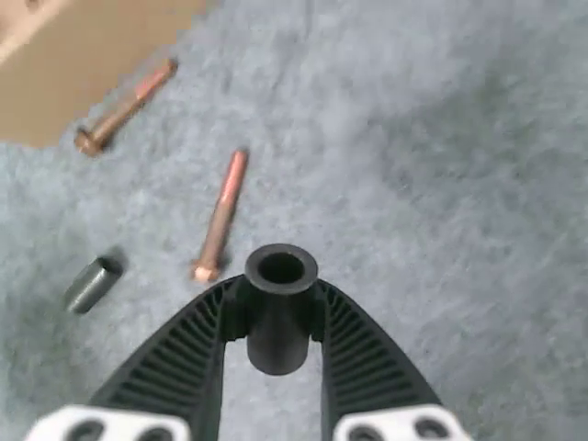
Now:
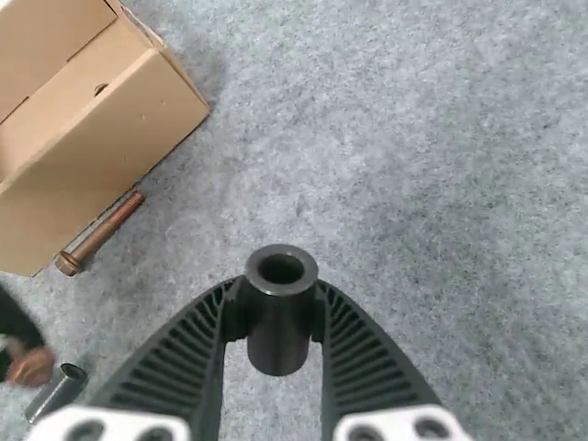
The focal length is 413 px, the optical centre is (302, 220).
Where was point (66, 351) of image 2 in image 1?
[95, 240]
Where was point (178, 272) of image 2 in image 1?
[220, 174]
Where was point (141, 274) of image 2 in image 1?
[177, 168]
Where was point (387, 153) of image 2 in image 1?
[487, 74]
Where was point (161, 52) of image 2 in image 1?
out of view
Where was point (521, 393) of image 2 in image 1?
[564, 356]
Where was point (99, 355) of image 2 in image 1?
[133, 250]
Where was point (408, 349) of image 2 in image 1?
[465, 298]
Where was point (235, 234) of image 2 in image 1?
[289, 141]
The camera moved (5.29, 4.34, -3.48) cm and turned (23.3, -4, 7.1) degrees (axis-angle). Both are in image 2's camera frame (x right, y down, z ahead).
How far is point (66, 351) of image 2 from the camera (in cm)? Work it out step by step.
In image 1: (95, 240)
Lens distortion: small
Without the rotation = (95, 240) rotated by (-23.3, 4, -7.1) degrees = (123, 445)
Disparity in y = 445 − 351 = 94 px
Pixels from centre = 445 − 220 = 225 px
Depth = (focal length × move down − pixels from centre × move ahead) / disparity = (413 × 4.34 − 225 × (-3.48)) / 94 = (1792.42 − (-783)) / 94 = 2575.42 / 94 = 27.4 cm
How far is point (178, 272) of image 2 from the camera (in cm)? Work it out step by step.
In image 1: (220, 174)
Lens distortion: small
Without the rotation = (220, 174) rotated by (-23.3, 4, -7.1) degrees = (253, 354)
Disparity in y = 354 − 272 = 82 px
Pixels from centre = 354 − 220 = 134 px
Depth = (focal length × move down − pixels from centre × move ahead) / disparity = (413 × 4.34 − 134 × (-3.48)) / 82 = (1792.42 − (-466.32)) / 82 = 2258.74 / 82 = 27.5 cm
